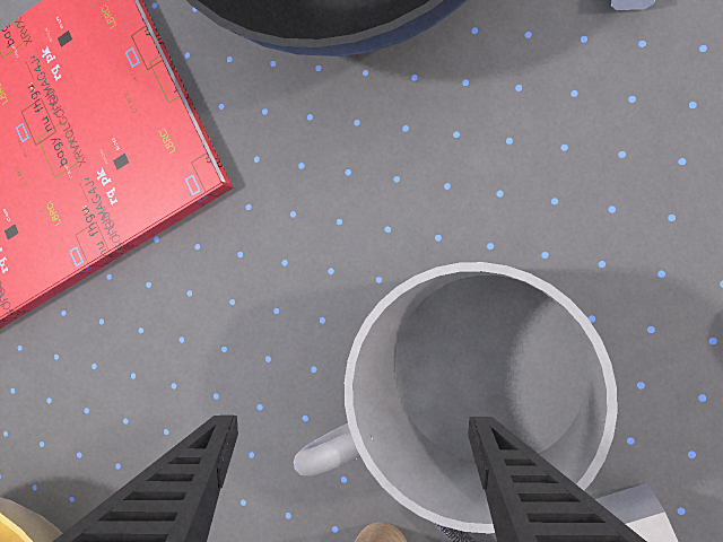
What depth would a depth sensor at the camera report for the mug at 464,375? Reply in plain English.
The mug at 464,375 sits about 0.283 m away.
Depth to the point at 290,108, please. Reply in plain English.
It's roughly 0.311 m from the lens.
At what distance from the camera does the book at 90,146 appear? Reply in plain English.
I'd say 0.324 m.
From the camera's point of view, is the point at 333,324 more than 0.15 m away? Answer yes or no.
Yes.
